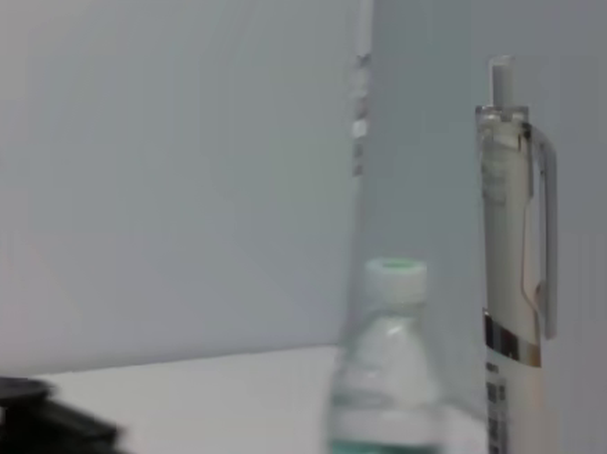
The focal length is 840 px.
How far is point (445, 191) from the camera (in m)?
0.763
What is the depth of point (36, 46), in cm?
77.3
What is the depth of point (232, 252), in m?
0.859
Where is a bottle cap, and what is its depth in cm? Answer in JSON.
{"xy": [397, 280], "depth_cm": 40.9}
